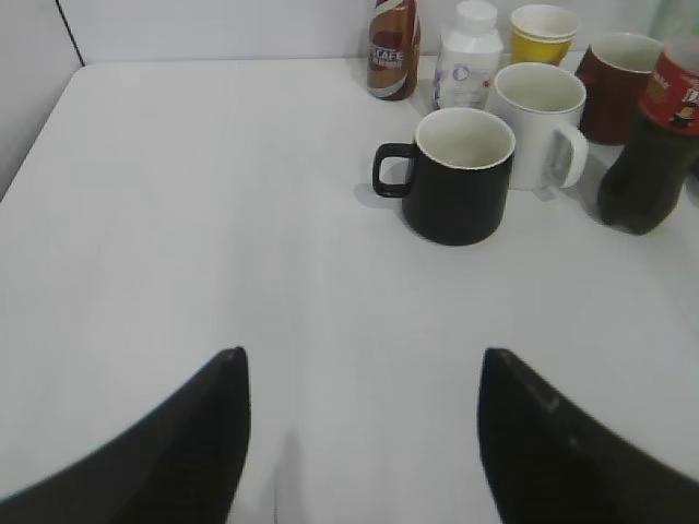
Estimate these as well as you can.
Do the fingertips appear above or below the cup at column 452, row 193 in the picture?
below
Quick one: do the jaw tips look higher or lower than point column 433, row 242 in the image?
lower
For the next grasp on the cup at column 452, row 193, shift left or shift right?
right
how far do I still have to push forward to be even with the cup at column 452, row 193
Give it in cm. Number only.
30.3
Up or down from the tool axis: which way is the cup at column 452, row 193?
down
